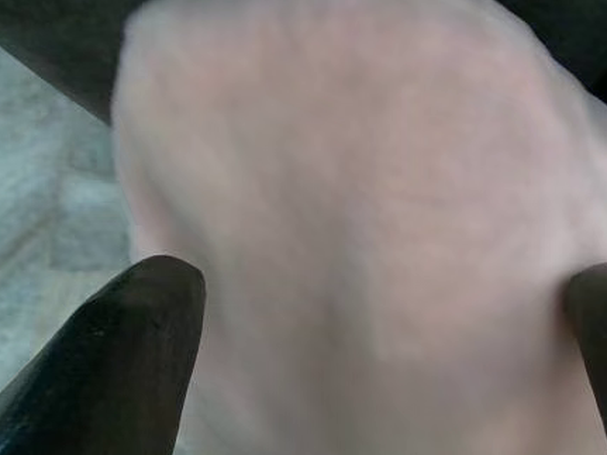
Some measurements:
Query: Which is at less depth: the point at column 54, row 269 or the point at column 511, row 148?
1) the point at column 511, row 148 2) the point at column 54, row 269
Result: 1
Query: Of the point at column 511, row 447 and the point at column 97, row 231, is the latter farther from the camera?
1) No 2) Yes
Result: 2
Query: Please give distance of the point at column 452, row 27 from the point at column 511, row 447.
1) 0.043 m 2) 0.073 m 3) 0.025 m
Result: 2
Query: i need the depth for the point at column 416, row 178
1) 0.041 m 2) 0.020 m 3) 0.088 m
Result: 3
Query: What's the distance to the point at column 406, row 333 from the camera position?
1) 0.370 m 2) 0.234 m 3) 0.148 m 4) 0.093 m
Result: 4
